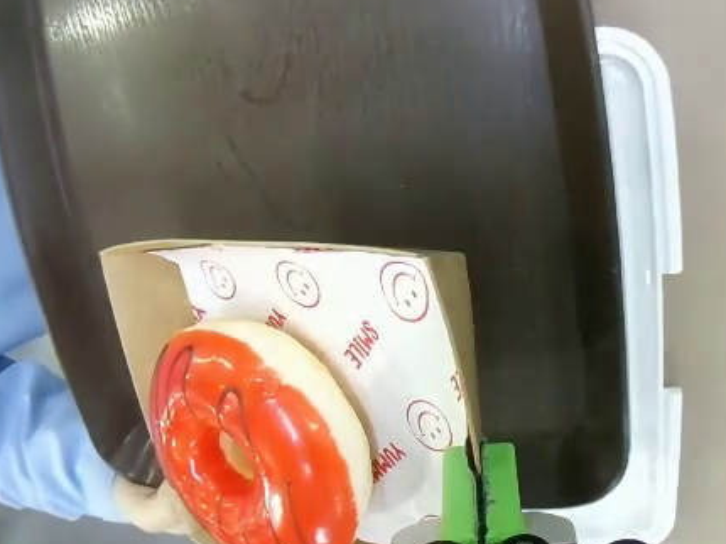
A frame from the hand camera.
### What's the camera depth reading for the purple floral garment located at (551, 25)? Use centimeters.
not in view

### Looking at this photo, what's the depth of the red-glazed donut located at (260, 441)? Use centimeters.
16.7

